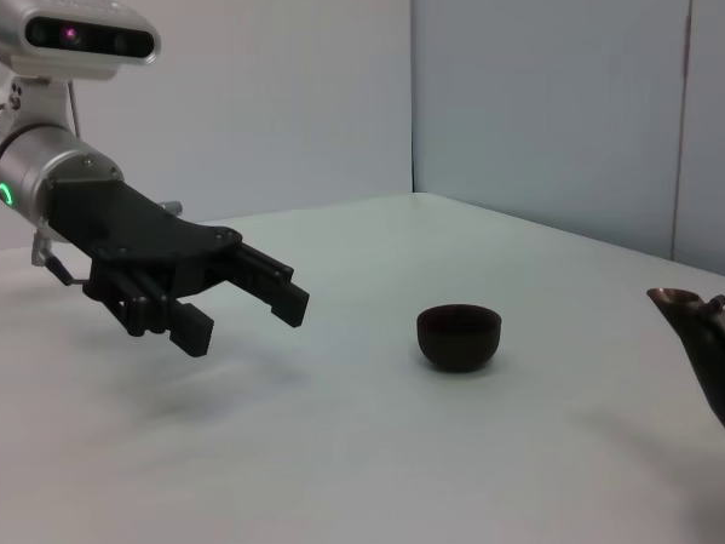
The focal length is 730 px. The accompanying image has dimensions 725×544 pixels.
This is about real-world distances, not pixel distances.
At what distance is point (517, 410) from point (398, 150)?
591 mm

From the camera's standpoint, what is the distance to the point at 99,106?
75.3cm

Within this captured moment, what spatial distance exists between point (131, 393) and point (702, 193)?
1.532ft

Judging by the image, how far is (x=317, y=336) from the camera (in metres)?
0.499

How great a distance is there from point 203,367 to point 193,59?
44.1 cm

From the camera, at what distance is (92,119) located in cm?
75.4

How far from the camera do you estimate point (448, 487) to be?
1.062 feet

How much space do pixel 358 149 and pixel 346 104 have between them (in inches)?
2.23

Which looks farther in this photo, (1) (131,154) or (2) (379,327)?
(1) (131,154)

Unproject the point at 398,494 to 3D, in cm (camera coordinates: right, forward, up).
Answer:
(1.6, 32.0, -9.7)

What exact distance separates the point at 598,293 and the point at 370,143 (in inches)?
16.94

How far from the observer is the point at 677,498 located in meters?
0.310

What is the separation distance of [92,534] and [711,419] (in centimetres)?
29.5

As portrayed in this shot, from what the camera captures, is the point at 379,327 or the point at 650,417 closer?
the point at 650,417

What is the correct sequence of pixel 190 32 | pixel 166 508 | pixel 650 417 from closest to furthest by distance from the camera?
pixel 166 508 → pixel 650 417 → pixel 190 32

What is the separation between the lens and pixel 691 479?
323 millimetres

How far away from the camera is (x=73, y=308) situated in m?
0.574

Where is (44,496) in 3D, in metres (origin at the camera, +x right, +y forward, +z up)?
(-0.141, 0.332, -0.099)

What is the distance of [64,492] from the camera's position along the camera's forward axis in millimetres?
333

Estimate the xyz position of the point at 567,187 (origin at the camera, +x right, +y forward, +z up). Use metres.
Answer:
(0.205, 0.734, 0.085)

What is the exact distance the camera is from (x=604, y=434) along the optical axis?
0.361 meters

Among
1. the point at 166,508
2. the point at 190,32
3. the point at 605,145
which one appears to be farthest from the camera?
the point at 190,32
